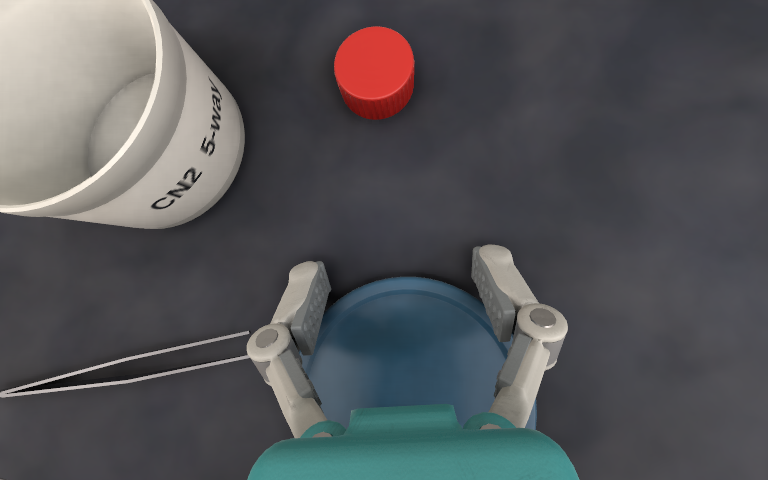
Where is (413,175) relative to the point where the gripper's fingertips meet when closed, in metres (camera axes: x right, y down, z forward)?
(0.007, -0.043, 0.013)

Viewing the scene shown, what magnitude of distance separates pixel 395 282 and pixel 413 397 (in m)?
0.04

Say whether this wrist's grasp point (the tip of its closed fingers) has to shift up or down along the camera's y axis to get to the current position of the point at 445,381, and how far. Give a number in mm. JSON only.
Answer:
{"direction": "down", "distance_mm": 41}

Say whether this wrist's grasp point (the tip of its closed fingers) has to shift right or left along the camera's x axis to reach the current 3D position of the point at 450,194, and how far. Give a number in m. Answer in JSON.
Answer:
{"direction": "right", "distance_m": 0.023}

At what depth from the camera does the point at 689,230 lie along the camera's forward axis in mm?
120

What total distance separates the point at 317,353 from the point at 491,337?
69 mm

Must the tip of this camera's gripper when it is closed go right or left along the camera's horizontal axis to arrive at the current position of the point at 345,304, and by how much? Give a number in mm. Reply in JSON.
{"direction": "left", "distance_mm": 21}

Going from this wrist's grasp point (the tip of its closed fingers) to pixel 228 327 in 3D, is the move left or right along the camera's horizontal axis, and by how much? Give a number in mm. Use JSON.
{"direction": "left", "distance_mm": 75}

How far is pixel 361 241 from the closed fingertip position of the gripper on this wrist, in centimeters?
2.4

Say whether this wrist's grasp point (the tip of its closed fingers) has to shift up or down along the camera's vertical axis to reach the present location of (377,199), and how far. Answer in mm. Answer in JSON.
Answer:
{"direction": "up", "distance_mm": 32}

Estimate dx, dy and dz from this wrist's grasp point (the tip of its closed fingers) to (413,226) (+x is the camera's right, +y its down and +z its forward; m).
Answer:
(0.007, -0.020, 0.010)

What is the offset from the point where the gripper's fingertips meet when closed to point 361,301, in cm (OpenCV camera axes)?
(-1.5, 1.1, 0.0)

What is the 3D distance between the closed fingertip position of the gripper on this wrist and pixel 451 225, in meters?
0.03

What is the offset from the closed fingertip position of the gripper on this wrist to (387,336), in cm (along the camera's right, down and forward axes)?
(-0.5, 2.5, -0.2)

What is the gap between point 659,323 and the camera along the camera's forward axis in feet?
0.38

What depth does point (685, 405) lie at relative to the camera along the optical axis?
4.42 inches

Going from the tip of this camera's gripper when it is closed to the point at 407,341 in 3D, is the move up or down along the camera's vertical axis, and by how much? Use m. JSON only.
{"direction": "down", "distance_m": 0.026}

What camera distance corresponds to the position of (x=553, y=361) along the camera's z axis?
8.6 cm

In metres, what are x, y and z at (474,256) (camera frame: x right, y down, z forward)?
(0.035, 0.006, 0.115)

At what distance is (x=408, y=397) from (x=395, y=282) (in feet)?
0.14
